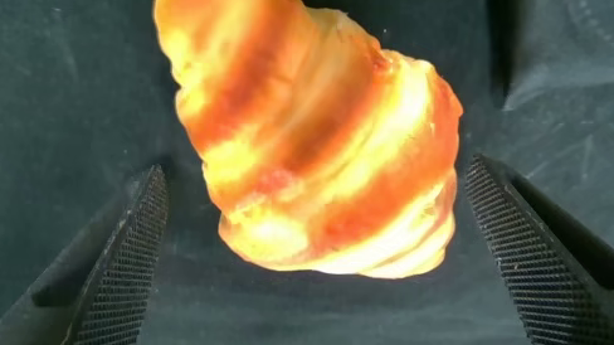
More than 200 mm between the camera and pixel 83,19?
no

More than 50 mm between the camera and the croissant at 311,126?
yes

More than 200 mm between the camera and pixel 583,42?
no

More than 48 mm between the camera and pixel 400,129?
yes

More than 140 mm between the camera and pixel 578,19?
no

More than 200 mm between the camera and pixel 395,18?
no

